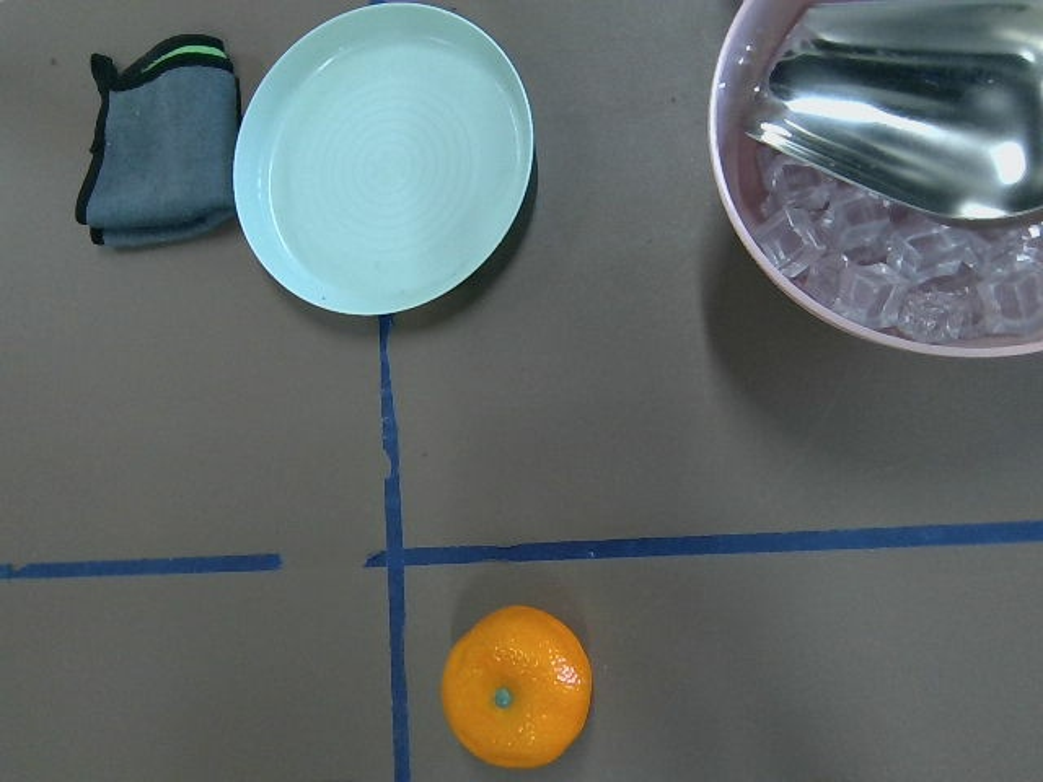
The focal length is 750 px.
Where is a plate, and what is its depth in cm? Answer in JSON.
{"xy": [385, 142], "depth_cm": 45.6}
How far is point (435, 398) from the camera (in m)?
0.436
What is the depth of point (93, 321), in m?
0.495
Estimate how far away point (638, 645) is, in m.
0.397
